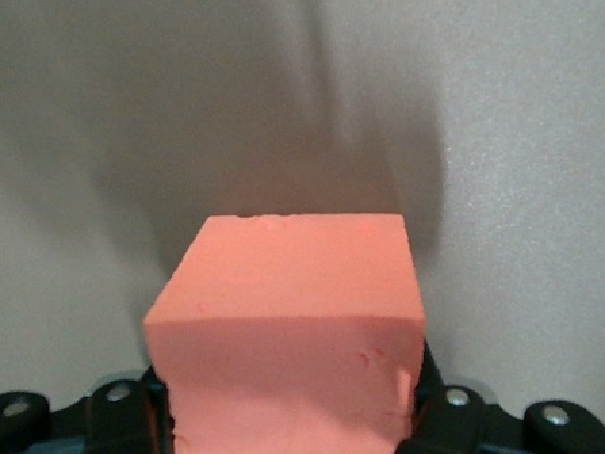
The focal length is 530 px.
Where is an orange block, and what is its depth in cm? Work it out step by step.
Position in the image: (284, 327)
Opposite edges: (149, 348), (421, 348)
Apparent span = 421 - 149 = 272 px
True span ≈ 5.8 cm
Distance = focal length * true span / apparent span = 530 * 5.8 / 272 = 11.3 cm
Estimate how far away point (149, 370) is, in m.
0.118
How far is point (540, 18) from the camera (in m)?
0.146
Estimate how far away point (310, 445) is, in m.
0.118
